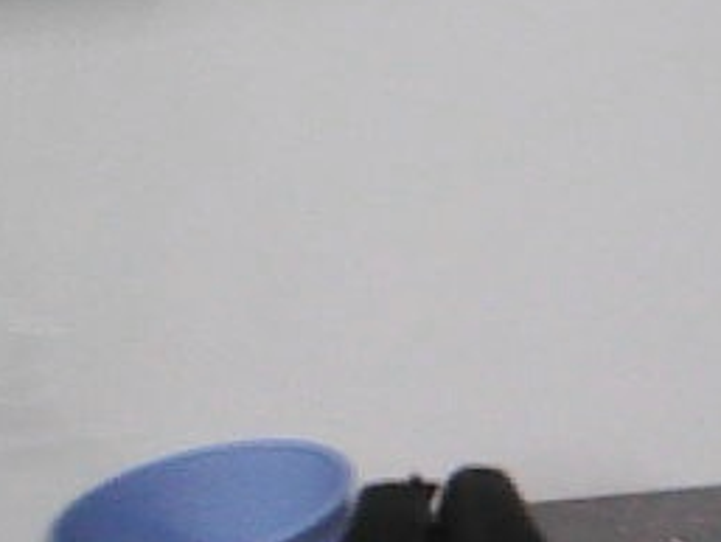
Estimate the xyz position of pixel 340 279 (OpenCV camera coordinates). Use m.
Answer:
(-0.008, 0.003, 0.582)

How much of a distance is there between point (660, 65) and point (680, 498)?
0.18 m

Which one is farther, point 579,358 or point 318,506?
point 579,358

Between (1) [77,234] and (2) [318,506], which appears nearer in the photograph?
(2) [318,506]

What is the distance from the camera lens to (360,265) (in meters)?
0.58

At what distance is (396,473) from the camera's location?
1.977 feet

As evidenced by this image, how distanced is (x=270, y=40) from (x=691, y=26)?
0.17 m

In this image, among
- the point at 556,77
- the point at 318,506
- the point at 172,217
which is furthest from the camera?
the point at 172,217

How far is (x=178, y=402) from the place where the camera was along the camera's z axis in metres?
0.61

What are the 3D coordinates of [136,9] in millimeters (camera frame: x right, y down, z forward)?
(-92, -107, 564)

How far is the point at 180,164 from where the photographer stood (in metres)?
0.58

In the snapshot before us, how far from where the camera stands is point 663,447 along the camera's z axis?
581mm

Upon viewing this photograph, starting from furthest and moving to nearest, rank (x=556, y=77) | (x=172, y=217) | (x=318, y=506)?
1. (x=172, y=217)
2. (x=556, y=77)
3. (x=318, y=506)

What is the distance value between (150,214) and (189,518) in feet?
0.67

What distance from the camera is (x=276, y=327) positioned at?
0.59 m

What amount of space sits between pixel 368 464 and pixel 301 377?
49 millimetres

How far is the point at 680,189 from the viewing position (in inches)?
21.60

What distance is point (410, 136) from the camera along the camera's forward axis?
0.56 m

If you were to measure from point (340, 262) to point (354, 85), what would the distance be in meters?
0.07

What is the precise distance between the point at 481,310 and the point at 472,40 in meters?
0.11

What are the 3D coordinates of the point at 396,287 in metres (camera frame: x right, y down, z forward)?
(0.015, 0.007, 0.579)

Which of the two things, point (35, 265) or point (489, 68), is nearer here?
point (489, 68)

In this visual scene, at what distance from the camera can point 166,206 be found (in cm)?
58.5
